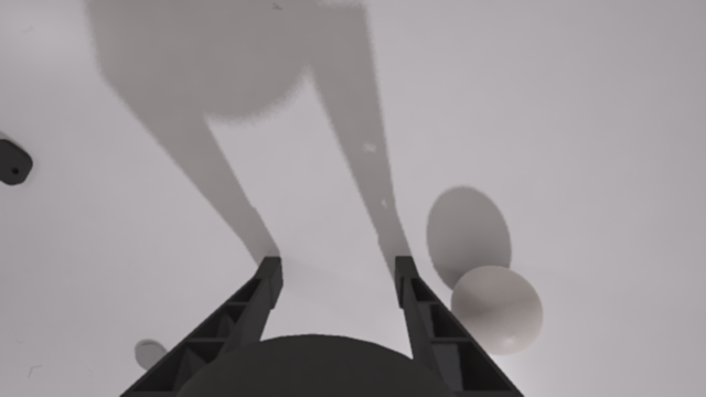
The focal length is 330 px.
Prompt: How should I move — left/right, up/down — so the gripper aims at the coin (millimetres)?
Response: 114 mm to the left and 57 mm down, then it's aligned.

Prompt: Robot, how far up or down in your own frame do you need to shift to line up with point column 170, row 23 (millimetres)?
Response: Point column 170, row 23 is 122 mm up.

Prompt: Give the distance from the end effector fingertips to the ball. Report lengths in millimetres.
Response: About 80 mm.

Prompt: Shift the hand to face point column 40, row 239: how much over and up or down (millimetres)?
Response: Just 164 mm to the left and 15 mm up.

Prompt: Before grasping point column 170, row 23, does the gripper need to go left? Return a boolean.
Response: true

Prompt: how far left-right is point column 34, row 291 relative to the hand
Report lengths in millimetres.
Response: 176 mm to the left, more or less.

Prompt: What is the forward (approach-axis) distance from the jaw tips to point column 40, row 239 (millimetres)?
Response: About 6 mm.

